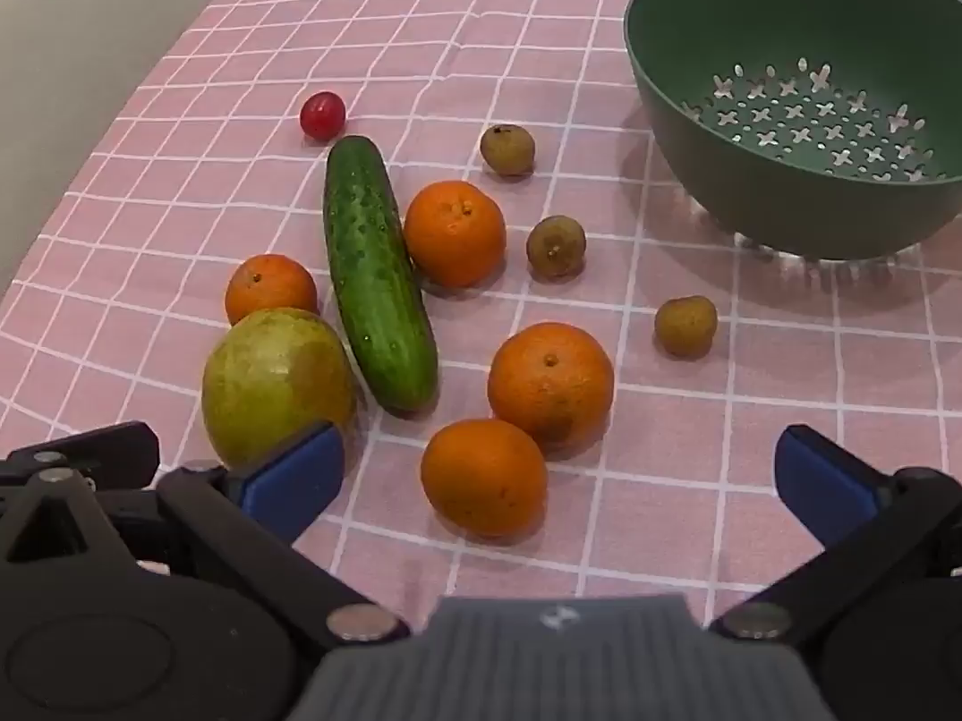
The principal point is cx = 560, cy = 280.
- Provide the 3D position vector of the green colander in the camera's frame, axes x right, y down, z forward, in centimetres.
= 15.7, -10.5, 37.4
- What are the coordinates, in centimetres, of the cucumber in a camera-centered frame with axes x right, y down, z forward?
= -7.7, 0.4, 27.3
